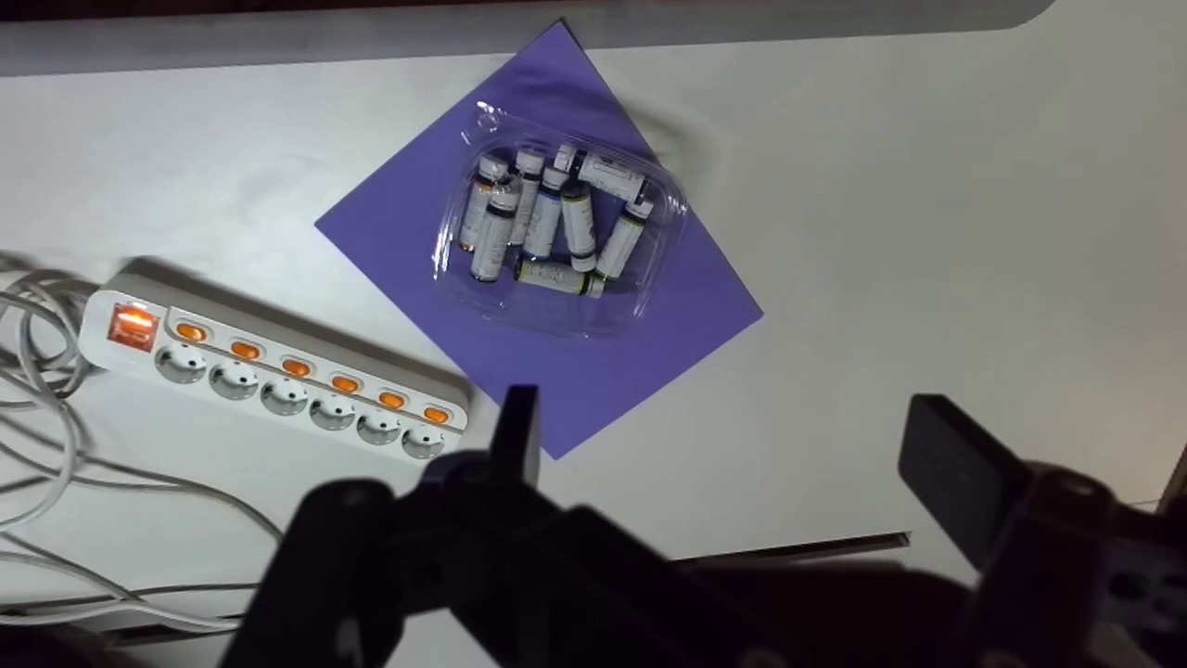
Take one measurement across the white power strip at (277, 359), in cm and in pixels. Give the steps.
Actual span ~ 9.1 cm
Edges: (258, 414), (293, 317)
Span in pixels = sqrt((293 - 258)**2 + (414 - 317)**2) = 103 px
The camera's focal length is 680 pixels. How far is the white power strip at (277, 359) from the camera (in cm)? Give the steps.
Distance = focal length * actual span / span in pixels = 680 * 9.1 / 103 = 60.1 cm
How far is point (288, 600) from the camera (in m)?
0.09
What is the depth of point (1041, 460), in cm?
81.6
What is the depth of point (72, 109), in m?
0.50
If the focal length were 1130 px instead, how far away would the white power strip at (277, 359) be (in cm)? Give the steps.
Distance = focal length * actual span / span in pixels = 1130 * 9.1 / 103 = 99.8 cm
